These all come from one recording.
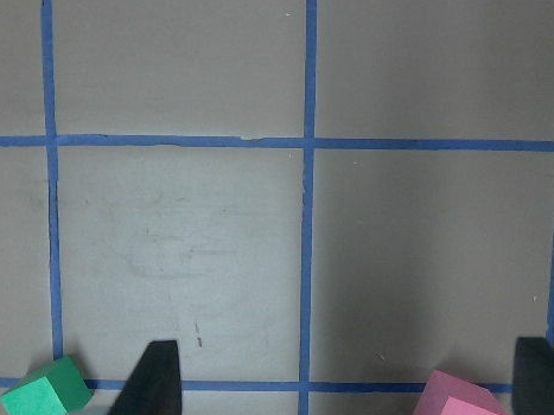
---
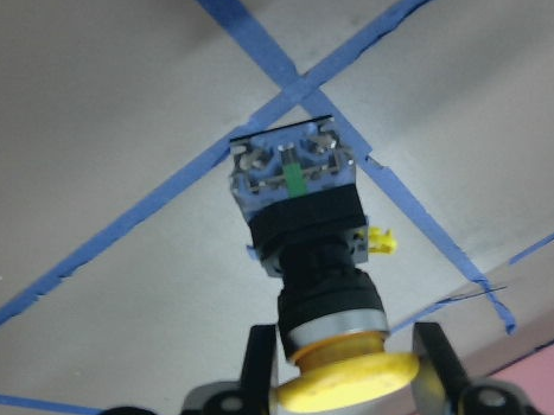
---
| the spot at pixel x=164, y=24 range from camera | 178 millimeters |
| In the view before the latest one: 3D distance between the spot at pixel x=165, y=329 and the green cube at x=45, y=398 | 117 millimeters |
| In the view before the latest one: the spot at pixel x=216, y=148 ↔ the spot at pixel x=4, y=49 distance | 210 millimeters |
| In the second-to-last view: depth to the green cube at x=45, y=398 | 493 millimeters |
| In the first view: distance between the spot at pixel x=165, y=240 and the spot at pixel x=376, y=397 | 255 millimeters |
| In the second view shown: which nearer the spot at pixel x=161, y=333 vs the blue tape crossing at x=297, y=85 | the blue tape crossing at x=297, y=85 |
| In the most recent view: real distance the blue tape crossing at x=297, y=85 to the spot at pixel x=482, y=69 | 84 millimeters |
